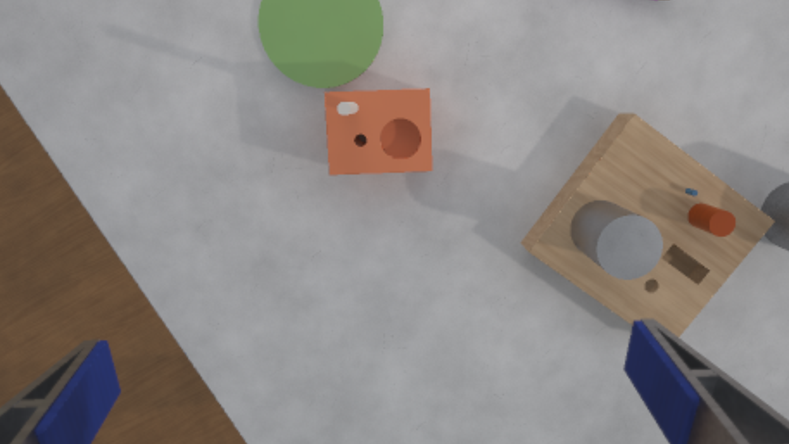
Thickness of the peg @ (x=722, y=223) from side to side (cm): 1.9
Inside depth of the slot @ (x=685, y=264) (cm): 1.7
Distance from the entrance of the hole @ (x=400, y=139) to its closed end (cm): 1.2
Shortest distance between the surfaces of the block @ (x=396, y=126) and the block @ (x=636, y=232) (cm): 9.8
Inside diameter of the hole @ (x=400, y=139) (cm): 2.9
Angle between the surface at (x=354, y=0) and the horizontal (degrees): 0
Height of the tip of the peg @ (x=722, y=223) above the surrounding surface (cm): 2.9
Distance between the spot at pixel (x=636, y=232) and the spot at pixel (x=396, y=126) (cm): 17.8
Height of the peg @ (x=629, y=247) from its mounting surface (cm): 5.6
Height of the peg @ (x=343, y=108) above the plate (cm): 6.1
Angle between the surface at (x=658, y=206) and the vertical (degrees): 90
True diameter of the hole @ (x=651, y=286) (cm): 1.1
